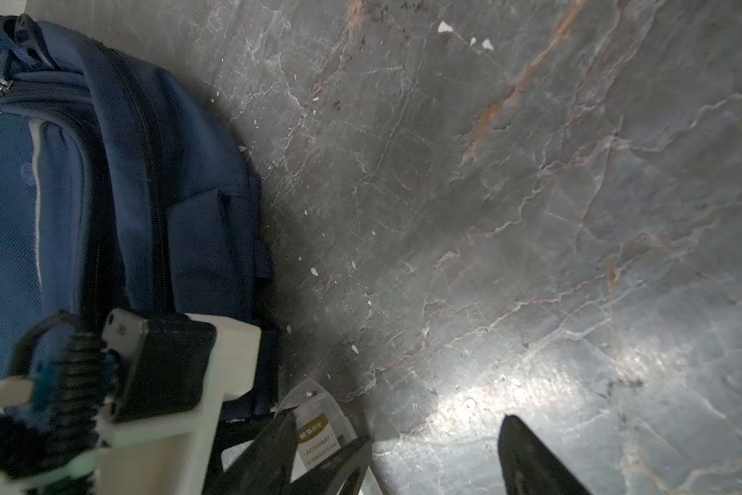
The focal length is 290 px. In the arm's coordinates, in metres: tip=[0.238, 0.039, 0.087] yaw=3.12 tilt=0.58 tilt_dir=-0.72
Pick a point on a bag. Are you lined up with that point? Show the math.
Bag: at (135, 181)
Spot straight below the gripper: (458, 342)
Error right in the image ≈ -0.174 m
Error up in the image ≈ 0.085 m
Image right, in the arm's axes = (cos(yaw), sin(yaw)) = (cos(3.12), sin(3.12)) = (-1.000, 0.022)
Image up, in the arm's axes = (-sin(yaw), cos(yaw)) = (-0.022, -1.000)
Move = error right × image right + error up × image up = -0.174 × (-1.000, 0.022) + 0.085 × (-0.022, -1.000) = (0.172, -0.089) m
New position = tip + move = (0.238, 0.039) + (0.172, -0.089) = (0.410, -0.050) m
Length of the move = √(0.172² + (-0.089)²) = 0.194 m
Lined up (within 0.02 m)? 0.194 ≥ 0.02, so no
